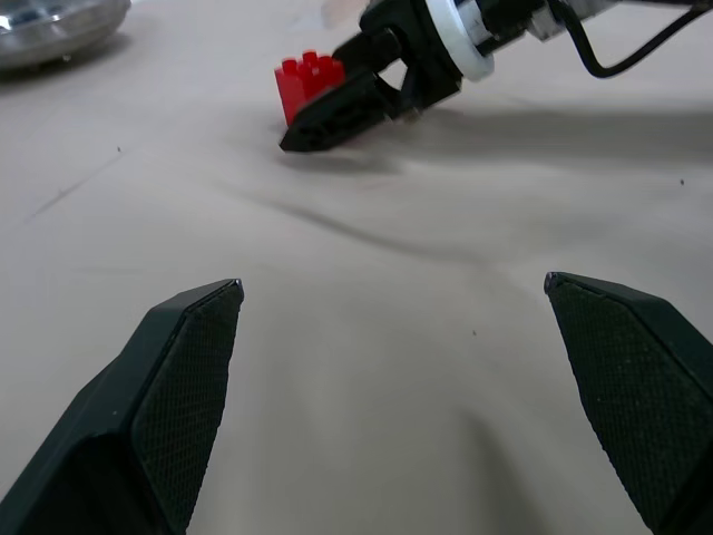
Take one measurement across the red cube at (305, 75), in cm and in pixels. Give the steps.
True span: about 3.6 cm
Opposite edges: (281, 96), (330, 56)
Apparent span = sqrt((330 - 281)^2 + (96 - 56)^2) = 63 px
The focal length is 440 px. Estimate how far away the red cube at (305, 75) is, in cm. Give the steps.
Distance = focal length * true span / apparent span = 440 * 3.6 / 63 = 25.1 cm
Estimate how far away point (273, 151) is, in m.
0.260
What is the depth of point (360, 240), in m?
0.194
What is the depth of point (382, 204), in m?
0.212
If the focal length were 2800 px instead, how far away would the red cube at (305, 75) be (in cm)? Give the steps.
Distance = focal length * true span / apparent span = 2800 * 3.6 / 63 = 160.0 cm
